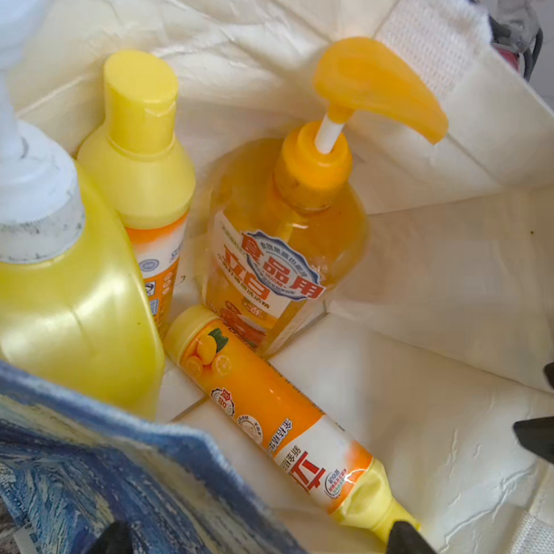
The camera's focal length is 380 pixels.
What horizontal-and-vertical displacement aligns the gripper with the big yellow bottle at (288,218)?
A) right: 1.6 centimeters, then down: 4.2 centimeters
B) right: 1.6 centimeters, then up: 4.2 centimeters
B
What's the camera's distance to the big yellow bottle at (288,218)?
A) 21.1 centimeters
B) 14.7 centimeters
A
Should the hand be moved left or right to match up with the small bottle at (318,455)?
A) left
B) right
B
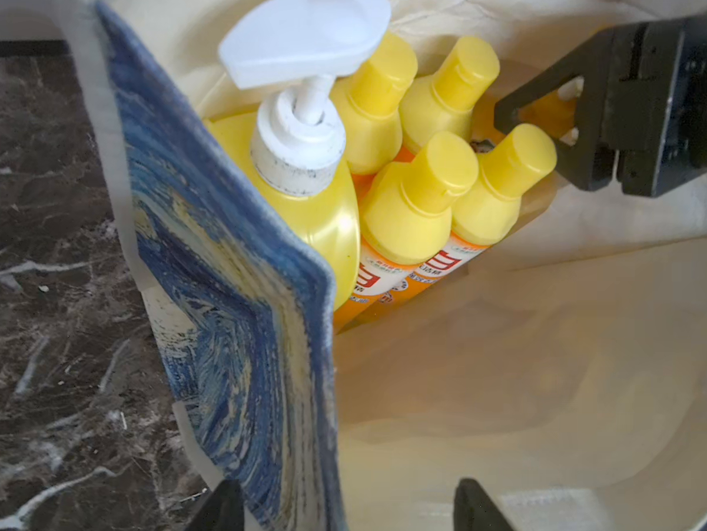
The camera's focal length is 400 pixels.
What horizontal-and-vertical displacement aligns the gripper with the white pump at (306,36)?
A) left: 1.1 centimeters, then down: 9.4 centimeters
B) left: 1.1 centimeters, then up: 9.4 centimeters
B
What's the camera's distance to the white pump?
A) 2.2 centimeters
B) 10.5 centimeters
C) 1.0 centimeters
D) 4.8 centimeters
B
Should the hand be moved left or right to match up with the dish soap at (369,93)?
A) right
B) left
A
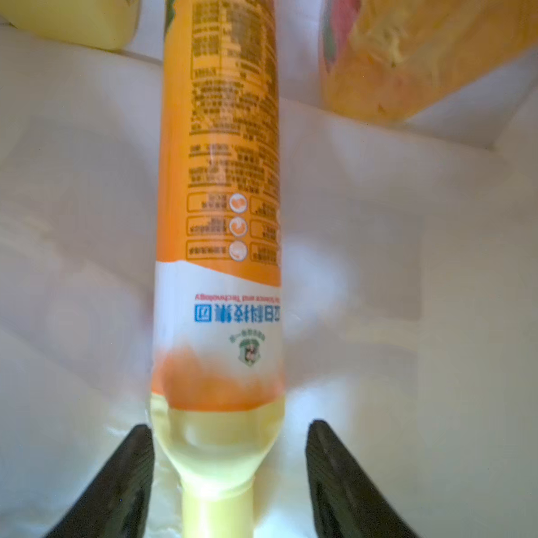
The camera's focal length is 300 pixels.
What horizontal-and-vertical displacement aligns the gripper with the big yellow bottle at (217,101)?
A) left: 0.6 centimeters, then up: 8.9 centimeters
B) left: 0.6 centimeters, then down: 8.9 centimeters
A
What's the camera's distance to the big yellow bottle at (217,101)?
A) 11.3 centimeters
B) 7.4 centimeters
A
